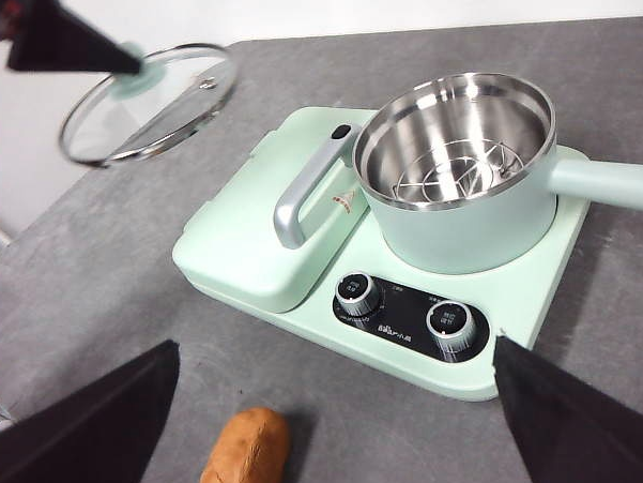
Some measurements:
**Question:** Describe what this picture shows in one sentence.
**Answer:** A pale green countertop cooking appliance with two knobs, a closed lid with a silver handle and a steel-lined pot sits on a grey surface, with a glass lid above it and an orange-brown object in front.

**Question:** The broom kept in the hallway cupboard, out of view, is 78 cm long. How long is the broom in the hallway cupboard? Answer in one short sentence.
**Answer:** The broom is 78 cm long.

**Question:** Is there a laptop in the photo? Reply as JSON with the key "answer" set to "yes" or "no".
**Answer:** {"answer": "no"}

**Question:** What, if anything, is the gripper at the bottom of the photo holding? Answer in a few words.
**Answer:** Nothing.

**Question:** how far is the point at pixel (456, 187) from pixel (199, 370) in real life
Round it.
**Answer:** about 0.31 m

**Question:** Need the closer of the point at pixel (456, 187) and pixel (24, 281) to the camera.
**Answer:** the point at pixel (456, 187)

